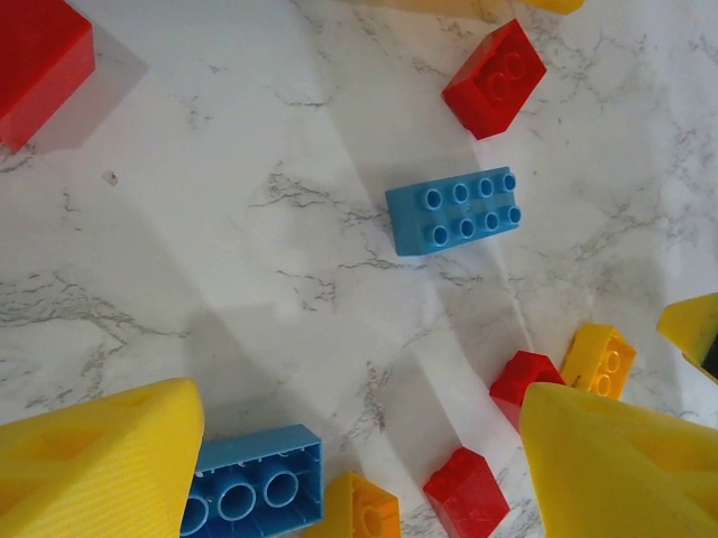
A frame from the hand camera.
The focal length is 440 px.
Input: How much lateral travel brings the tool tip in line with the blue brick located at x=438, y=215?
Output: Right: 1.3 inches.
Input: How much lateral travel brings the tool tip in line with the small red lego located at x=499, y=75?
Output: Right: 2.5 inches.
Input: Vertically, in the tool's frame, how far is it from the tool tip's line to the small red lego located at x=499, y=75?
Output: Up: 2.0 inches.
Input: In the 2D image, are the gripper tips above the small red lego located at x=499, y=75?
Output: No.
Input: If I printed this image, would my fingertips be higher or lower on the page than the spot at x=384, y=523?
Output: Higher.
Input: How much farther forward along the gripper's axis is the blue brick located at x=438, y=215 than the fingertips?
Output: About 4.4 inches.
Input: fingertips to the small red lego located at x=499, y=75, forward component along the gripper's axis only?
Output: About 6.3 inches.
